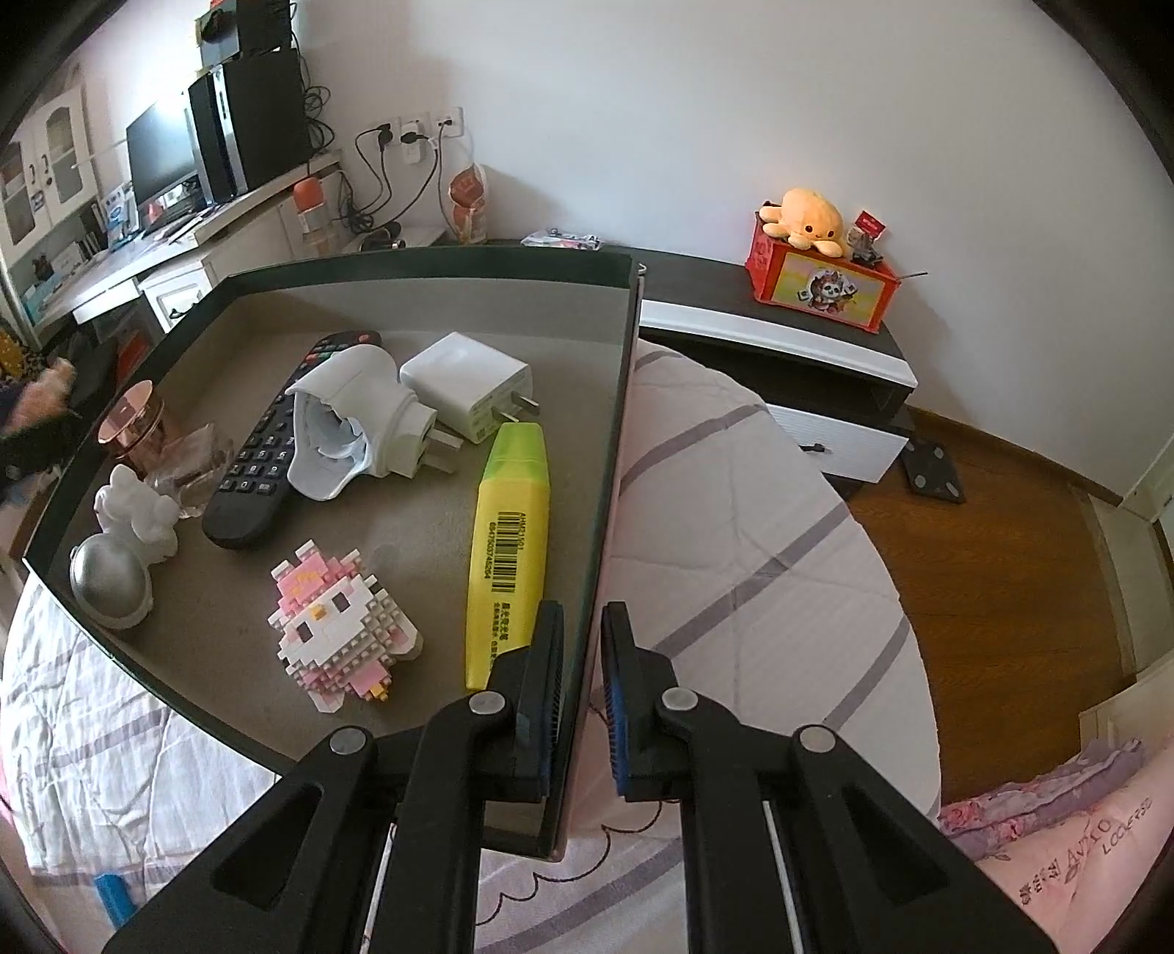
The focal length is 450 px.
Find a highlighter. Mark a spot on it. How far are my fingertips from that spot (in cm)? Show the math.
Where the fingertips would meet: at (581, 627), depth ~ 12.9 cm
Highlighter: at (509, 544), depth ~ 14.8 cm
Forward = object depth - fingertip depth = 14.8 - 12.9 = 1.9 cm
Right of the fingertips ~ -2.3 cm
Down from the fingertips ~ -2.3 cm
Distance = sqrt(forward**2 + right**2 + down**2) = sqrt(1.9**2 + (-2.3)**2 + (-2.3)**2) = 3.8 cm
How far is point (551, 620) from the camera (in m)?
0.103
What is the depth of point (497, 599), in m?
0.138
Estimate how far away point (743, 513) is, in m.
0.174
